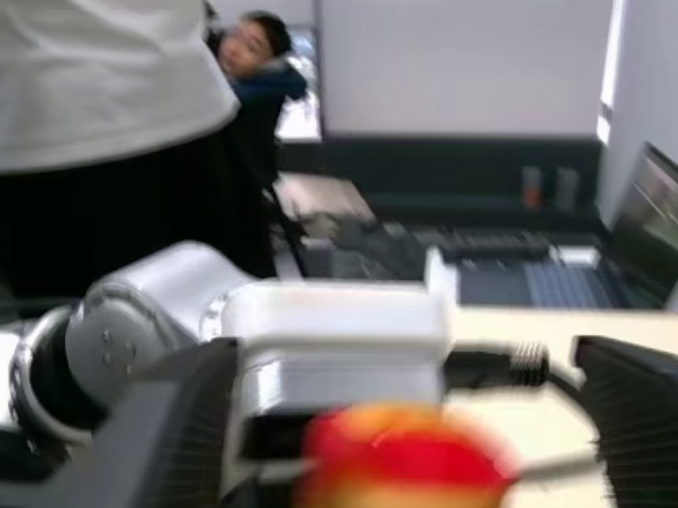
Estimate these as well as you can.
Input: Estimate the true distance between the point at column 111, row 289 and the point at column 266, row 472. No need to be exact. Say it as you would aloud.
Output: eleven centimetres
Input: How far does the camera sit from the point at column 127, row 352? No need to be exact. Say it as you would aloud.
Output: twenty-three centimetres
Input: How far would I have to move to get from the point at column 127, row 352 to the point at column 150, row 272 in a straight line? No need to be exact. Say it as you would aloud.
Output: three centimetres
